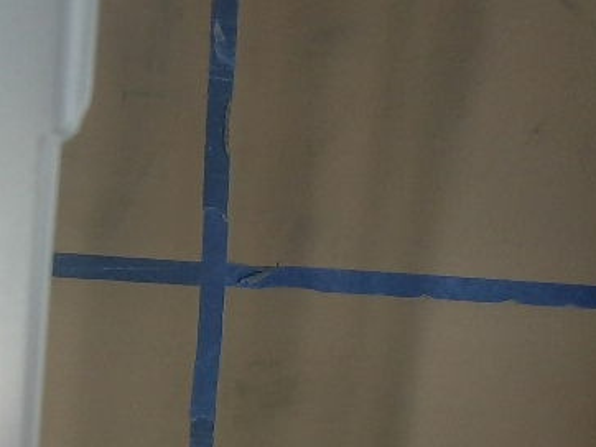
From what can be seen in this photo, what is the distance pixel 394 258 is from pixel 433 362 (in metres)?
0.048

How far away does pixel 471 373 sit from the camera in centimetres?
32.1

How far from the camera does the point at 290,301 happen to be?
311mm

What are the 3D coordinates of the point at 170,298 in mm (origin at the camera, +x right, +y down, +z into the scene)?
(-51, 30, 307)

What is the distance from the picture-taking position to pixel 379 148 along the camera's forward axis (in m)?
0.304

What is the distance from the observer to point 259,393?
31.5 cm

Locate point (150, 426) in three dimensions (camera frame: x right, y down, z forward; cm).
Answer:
(-6.1, 8.5, 31.4)

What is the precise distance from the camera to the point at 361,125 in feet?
0.991

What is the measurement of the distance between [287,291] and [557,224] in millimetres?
113

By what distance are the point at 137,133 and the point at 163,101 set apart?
16 millimetres

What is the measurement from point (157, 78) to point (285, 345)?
118 mm

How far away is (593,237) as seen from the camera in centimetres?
31.5

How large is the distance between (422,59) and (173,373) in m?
0.160

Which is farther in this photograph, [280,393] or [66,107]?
[280,393]

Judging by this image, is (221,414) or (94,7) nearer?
(94,7)

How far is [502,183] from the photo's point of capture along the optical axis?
0.309 m

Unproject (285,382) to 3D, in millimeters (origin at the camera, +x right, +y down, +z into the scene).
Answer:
(-5, 66, 316)

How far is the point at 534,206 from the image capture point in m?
0.312

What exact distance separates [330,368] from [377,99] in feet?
0.365

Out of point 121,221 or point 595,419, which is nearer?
point 121,221

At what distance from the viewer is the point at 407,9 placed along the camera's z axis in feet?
0.974
